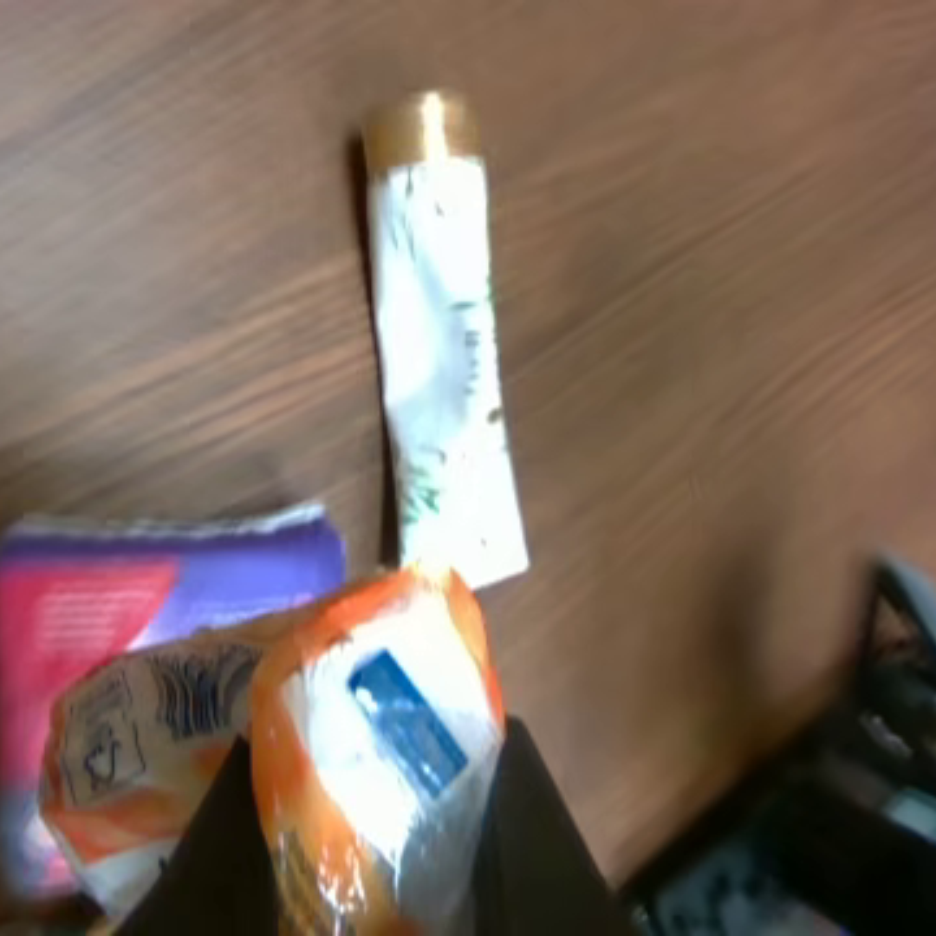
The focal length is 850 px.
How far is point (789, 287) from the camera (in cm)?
47.0
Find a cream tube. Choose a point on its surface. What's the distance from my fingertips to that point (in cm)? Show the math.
Where the fingertips would meet: at (351, 769), depth ≈ 9.5 cm
Cream tube: at (427, 193), depth ≈ 33.1 cm
Ahead = object depth - fingertip depth = 33.1 - 9.5 = 23.6 cm
Right of the fingertips ≈ 2.8 cm
Down from the fingertips ≈ -14.3 cm
Total distance = √(ahead² + right² + down²) = √(23.6² + 2.8² + (-14.3)²) = 27.7 cm
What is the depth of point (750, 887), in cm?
45.0
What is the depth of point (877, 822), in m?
0.41
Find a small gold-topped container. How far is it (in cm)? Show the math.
Location: (417, 131)
Edges: (364, 142), (471, 119)
Span in pixels = √((471 - 364)² + (142 - 119)²) = 109 px
True span ≈ 4.4 cm
Distance = focal length × true span / span in pixels = 850 × 4.4 / 109 = 34.3 cm
